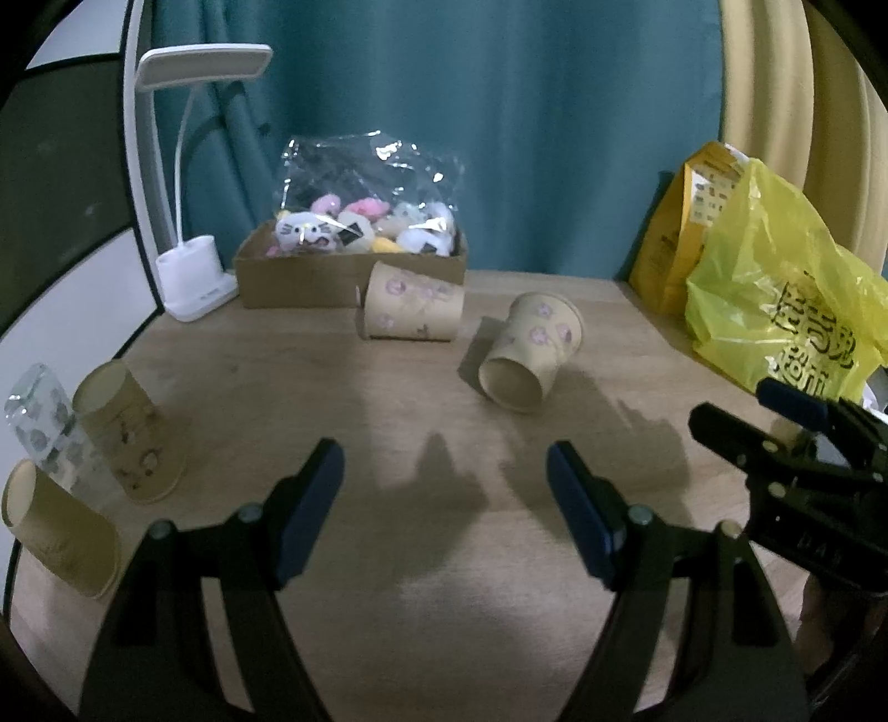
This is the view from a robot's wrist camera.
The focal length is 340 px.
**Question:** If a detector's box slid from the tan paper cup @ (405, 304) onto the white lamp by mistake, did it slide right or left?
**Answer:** left

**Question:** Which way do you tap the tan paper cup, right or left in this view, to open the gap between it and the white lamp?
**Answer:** right

